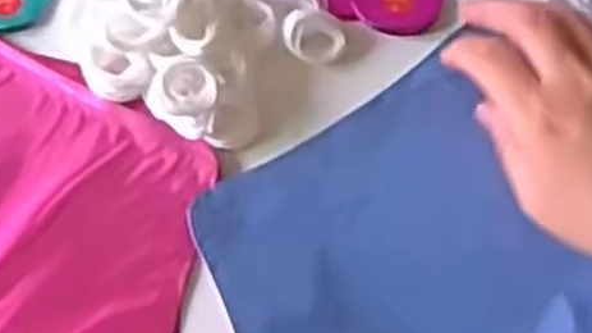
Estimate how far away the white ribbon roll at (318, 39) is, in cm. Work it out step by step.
Opposite edges: (282, 36), (346, 36)
Physical span ≈ 2.9 cm
Span in pixels = 346 - 282 = 64 px
Focal length ≈ 990 px
Distance = focal length * physical span / span in pixels = 990 * 2.9 / 64 = 44.9 cm
